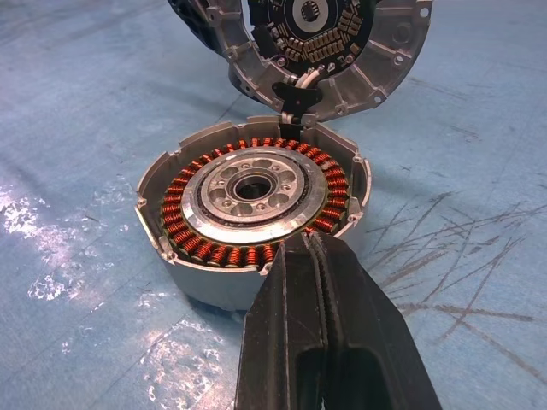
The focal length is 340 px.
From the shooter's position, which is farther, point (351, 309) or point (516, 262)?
point (516, 262)

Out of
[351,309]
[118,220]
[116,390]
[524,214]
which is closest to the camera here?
[351,309]

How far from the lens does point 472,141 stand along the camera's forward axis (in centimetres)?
19.3

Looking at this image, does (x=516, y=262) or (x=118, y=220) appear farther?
(x=118, y=220)

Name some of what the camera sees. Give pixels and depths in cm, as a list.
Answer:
- lid (325, 43): 14.2 cm
- housing (257, 209): 13.1 cm

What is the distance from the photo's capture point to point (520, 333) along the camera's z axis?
0.116 m

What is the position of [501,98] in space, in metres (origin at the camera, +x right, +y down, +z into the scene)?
(0.155, -0.072, 0.222)

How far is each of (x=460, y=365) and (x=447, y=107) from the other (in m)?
0.171

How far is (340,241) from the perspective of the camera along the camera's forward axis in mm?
88

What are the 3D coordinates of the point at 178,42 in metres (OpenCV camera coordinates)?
(-0.099, -0.180, 0.368)

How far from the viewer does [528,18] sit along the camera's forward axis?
1.045 ft

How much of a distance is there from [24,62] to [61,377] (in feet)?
1.268

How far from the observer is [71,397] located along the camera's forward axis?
0.115m

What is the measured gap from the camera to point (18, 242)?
171 millimetres

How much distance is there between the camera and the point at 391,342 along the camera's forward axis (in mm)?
62

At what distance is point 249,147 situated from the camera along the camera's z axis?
17.2 centimetres

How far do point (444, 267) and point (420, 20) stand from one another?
95 mm
